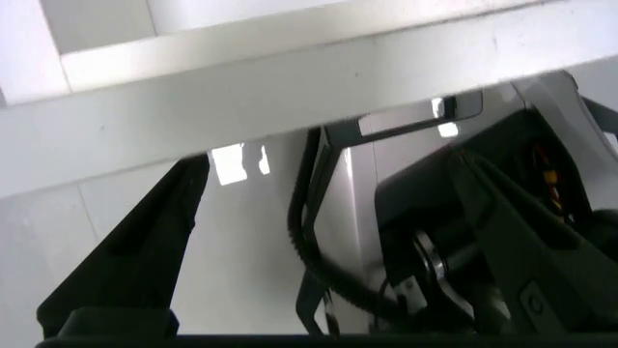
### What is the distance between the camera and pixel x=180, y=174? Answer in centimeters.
around 11.1 centimeters

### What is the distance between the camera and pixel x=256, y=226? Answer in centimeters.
around 59.4 centimeters

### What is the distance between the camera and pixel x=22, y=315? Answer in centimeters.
around 57.7 centimeters

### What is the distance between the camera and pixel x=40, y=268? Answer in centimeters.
around 56.6 centimeters

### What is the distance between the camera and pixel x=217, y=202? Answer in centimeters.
around 58.3 centimeters

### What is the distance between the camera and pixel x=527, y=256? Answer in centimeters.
around 8.4 centimeters

